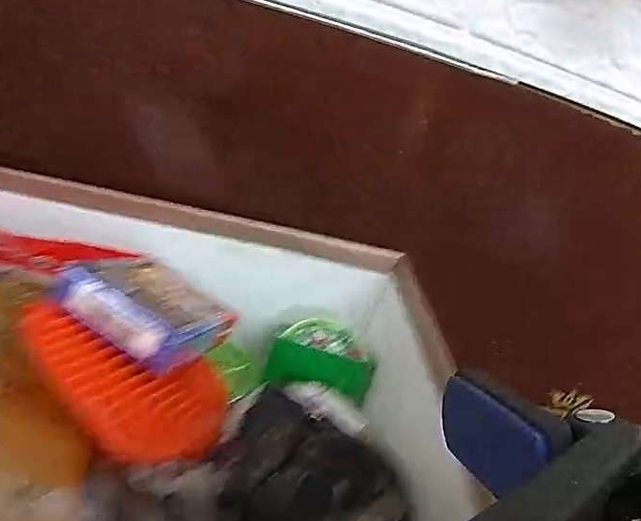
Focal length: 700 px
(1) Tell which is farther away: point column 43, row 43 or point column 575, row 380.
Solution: point column 575, row 380
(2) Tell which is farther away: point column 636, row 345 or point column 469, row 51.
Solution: point column 636, row 345
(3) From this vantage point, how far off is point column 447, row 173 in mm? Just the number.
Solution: 414
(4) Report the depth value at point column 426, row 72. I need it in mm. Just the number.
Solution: 381
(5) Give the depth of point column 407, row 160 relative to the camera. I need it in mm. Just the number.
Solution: 406
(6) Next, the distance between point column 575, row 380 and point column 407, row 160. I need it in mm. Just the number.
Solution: 240
